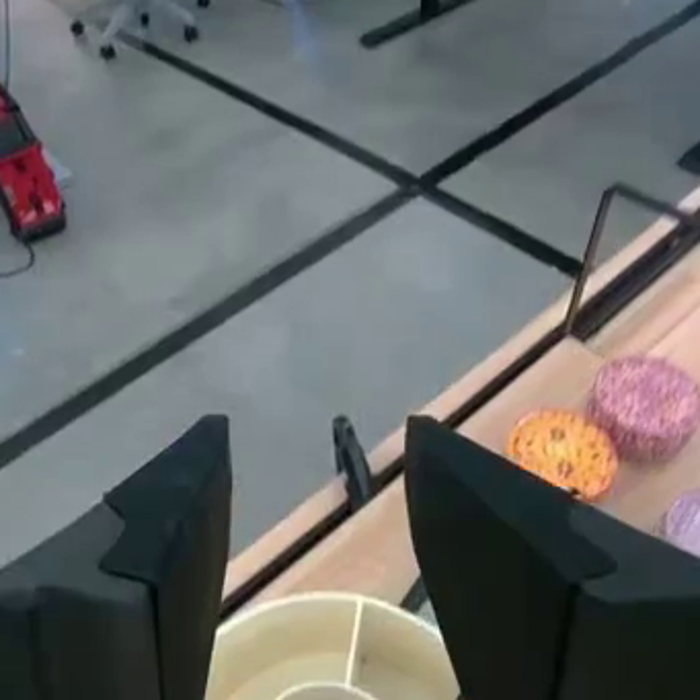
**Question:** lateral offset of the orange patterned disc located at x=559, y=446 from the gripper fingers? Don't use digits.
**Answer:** Right by one hundred seventy-eight millimetres.

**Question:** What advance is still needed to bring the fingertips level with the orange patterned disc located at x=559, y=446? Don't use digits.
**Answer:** Two hundred seventy-five millimetres.

